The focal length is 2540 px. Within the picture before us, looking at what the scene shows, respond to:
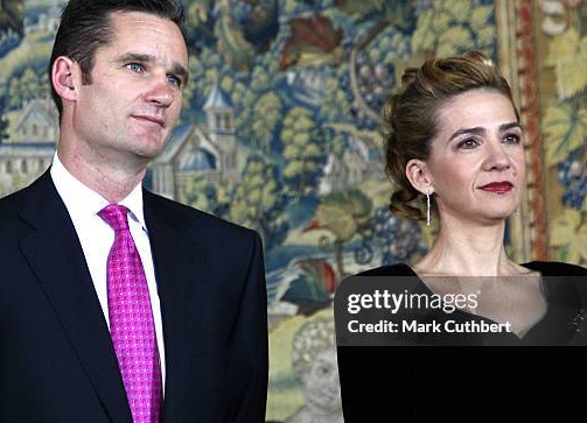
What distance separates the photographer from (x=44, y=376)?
460cm

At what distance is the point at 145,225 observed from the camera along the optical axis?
16.7 ft

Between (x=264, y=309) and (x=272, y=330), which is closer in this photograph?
(x=264, y=309)

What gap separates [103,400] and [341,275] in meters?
3.69

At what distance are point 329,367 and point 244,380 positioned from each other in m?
2.96

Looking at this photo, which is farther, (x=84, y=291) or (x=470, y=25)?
(x=470, y=25)

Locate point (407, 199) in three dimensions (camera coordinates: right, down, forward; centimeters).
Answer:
(26, -3, 570)

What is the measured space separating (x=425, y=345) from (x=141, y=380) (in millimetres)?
738

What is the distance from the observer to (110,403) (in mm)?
4605

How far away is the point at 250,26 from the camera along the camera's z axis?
836 centimetres

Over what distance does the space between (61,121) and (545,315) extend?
111 centimetres

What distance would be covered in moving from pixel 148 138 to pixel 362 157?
3.47 m

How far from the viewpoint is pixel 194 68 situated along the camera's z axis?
8312 mm

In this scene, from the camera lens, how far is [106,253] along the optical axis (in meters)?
4.91

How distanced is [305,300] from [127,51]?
3314 millimetres

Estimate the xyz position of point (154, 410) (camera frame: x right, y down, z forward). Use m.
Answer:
(-0.26, 0.37, 4.75)

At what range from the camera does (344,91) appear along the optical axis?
837cm

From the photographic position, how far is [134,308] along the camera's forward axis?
482 centimetres

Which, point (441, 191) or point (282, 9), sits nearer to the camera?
point (441, 191)

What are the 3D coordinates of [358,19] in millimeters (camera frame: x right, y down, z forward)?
(217, -639, 8436)

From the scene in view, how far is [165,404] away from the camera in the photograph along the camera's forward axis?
4.72 meters
